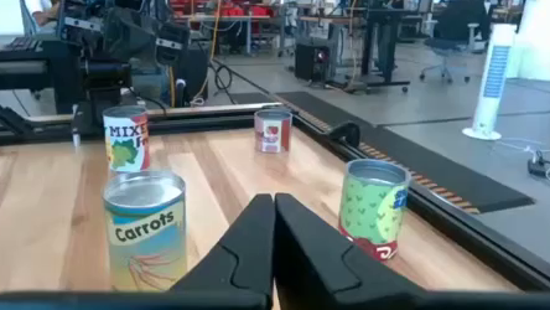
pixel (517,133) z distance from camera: 380.1 centimeters
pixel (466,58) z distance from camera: 601.3 centimeters
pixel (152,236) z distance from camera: 29.8 centimeters
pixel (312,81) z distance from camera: 500.0 centimeters
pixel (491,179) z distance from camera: 295.9 centimeters
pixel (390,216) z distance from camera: 40.0 centimeters
